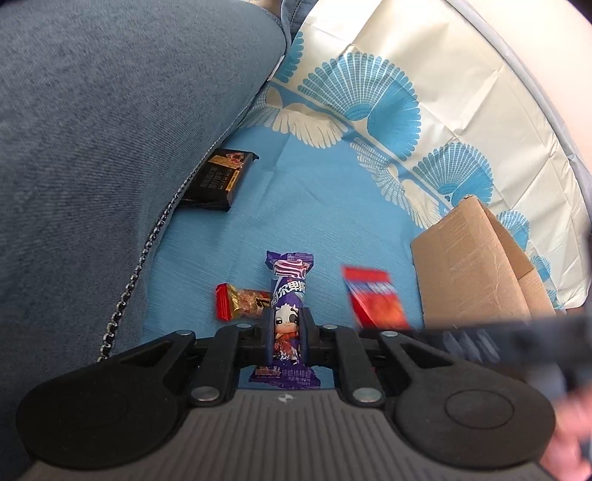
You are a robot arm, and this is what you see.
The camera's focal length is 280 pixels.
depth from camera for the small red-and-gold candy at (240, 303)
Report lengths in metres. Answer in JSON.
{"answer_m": 0.187}
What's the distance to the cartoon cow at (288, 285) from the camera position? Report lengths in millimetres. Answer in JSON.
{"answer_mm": 156}
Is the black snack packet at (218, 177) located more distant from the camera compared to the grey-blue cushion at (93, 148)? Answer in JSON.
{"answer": true}
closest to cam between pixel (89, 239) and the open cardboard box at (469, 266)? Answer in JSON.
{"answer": "pixel (89, 239)"}
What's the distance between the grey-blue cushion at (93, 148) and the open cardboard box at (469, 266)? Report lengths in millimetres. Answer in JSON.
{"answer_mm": 351}
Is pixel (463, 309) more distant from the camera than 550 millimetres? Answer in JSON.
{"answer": false}
